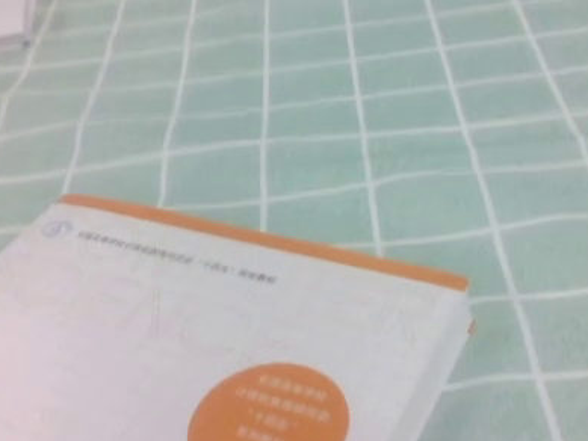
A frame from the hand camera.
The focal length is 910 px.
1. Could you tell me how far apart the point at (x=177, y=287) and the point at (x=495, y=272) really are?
Approximately 4.8 in.
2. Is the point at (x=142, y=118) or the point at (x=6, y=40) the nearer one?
The point at (x=142, y=118).
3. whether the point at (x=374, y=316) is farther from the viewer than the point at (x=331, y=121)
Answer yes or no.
No.
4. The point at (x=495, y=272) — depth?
Approximately 13.8 in.
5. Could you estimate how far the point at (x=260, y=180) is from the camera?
Approximately 16.7 in.
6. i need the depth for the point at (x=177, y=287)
Approximately 13.8 in.
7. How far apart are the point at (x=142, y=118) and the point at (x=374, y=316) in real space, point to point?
Approximately 8.5 in.
